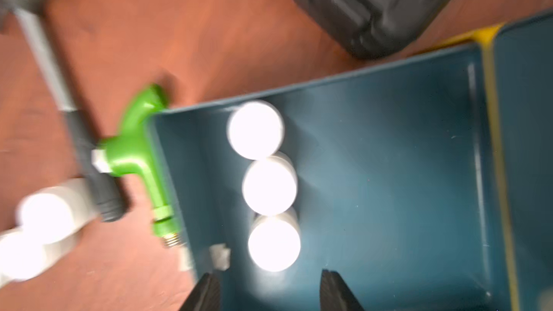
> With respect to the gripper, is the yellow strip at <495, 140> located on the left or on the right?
My answer: right.
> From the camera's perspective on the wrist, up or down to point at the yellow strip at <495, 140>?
Needs to go up.
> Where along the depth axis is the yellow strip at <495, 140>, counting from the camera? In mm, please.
Maybe 114 millimeters.
